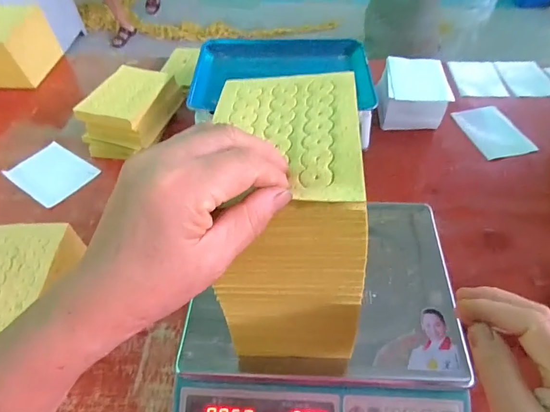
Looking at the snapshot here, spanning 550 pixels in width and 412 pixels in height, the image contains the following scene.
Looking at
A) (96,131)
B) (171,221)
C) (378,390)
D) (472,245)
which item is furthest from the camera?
(96,131)

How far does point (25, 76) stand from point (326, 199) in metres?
0.911

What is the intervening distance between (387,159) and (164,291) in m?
0.576

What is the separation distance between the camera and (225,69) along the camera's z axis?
2.396ft

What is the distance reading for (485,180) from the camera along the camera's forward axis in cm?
63.4

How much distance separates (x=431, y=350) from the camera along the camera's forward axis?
365 mm

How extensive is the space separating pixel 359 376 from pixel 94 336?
0.275 metres

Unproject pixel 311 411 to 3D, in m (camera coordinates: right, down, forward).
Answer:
(0.037, 0.209, 0.369)

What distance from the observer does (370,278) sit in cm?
41.8

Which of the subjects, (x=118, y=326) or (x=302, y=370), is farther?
(x=302, y=370)

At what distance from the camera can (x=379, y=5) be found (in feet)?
7.275

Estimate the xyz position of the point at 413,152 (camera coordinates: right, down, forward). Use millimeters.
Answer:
(265, -102, 686)

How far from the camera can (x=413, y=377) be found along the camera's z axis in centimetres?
35.4

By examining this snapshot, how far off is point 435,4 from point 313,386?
2.345 m

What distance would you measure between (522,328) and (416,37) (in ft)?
8.111

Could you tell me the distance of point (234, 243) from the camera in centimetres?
19.7

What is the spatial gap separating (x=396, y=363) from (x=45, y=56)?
1030 millimetres

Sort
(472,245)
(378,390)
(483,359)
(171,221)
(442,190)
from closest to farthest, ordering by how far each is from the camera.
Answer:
1. (171,221)
2. (483,359)
3. (378,390)
4. (472,245)
5. (442,190)

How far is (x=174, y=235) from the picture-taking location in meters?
0.174

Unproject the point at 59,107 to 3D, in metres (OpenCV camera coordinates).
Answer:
(-0.487, -0.223, 0.855)

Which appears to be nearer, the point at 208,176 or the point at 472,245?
the point at 208,176

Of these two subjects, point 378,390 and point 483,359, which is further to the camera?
point 378,390

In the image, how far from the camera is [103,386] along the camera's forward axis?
1.506ft
